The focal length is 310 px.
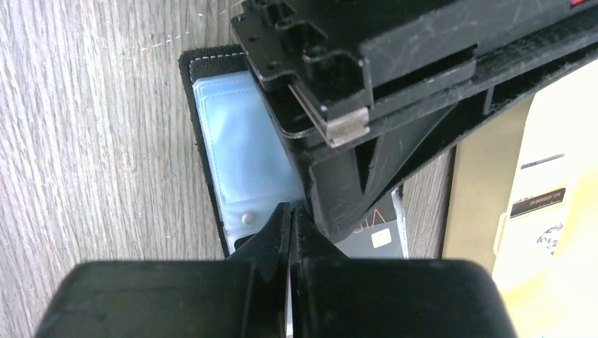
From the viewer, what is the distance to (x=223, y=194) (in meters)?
0.14

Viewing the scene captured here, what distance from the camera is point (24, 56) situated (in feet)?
0.35

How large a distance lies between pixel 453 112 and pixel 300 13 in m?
0.06

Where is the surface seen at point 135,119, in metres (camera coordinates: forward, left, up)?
(0.124, 0.065, 0.022)

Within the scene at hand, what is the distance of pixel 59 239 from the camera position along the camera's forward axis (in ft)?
0.44

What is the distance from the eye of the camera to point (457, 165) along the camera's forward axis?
0.17m

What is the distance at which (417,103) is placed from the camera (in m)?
0.07

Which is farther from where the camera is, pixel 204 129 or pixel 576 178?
pixel 576 178

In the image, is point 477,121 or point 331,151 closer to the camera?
point 331,151

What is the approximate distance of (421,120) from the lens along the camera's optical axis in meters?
0.10

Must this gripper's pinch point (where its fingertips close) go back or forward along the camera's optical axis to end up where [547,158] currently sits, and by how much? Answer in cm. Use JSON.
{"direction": "forward", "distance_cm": 3.9}

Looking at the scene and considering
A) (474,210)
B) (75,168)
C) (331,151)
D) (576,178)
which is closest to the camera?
(331,151)

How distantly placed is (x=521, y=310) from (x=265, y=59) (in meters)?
0.25

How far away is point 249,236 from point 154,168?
0.05 metres

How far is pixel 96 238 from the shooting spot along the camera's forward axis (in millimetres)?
138

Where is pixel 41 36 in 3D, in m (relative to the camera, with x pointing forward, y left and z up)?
(0.107, 0.089, 0.048)

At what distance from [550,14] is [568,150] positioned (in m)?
0.16

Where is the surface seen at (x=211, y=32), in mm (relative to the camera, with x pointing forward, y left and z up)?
(120, 33, 56)

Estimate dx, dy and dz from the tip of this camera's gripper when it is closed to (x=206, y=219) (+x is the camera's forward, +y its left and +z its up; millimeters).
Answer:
(0, 40, -5)

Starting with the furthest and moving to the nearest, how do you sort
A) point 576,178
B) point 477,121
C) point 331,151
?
1. point 576,178
2. point 477,121
3. point 331,151

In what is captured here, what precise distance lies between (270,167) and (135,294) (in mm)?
111

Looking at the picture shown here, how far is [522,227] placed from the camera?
0.20 metres

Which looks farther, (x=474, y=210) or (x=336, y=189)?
(x=474, y=210)

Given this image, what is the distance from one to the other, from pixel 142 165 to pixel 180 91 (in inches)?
1.42

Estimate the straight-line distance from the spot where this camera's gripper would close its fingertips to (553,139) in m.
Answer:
0.17

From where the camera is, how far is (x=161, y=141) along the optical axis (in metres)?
0.13

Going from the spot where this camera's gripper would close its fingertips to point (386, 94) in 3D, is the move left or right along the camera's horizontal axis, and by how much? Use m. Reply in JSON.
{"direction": "right", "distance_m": 0.023}
